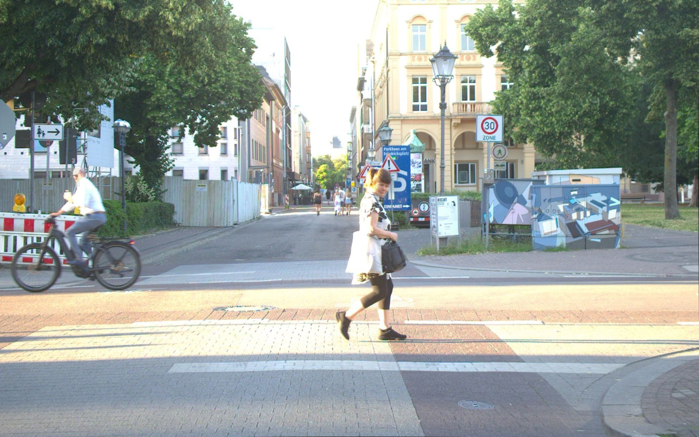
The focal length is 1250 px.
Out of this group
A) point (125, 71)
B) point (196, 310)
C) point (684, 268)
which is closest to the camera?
point (196, 310)

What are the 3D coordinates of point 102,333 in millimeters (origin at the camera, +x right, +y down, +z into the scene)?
(-2594, 1249, 13209)

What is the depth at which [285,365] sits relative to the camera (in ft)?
35.0

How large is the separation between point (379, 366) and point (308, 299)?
18.5 ft

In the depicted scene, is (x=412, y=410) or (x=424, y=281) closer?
(x=412, y=410)

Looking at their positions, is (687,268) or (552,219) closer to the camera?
(687,268)

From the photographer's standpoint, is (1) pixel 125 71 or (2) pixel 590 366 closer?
(2) pixel 590 366

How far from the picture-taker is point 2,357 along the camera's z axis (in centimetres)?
1166

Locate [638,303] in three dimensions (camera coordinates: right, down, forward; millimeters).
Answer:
(3652, 1112, 15656)

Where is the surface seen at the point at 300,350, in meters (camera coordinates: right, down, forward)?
(-0.44, 1.25, 11.53)

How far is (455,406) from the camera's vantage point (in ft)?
29.1

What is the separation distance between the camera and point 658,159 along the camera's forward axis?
6385cm

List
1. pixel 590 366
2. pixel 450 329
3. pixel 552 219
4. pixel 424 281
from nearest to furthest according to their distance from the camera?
1. pixel 590 366
2. pixel 450 329
3. pixel 424 281
4. pixel 552 219

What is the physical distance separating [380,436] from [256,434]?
774mm

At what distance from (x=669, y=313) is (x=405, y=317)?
3.12m

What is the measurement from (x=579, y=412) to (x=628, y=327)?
4.82 m

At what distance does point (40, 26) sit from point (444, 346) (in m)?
16.6

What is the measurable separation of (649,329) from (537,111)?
47.4 m

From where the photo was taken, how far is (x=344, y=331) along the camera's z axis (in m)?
12.0

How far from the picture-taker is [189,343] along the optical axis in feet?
39.7

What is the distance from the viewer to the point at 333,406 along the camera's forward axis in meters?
8.69

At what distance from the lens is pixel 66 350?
11.9 meters

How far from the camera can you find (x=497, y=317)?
14.2 metres
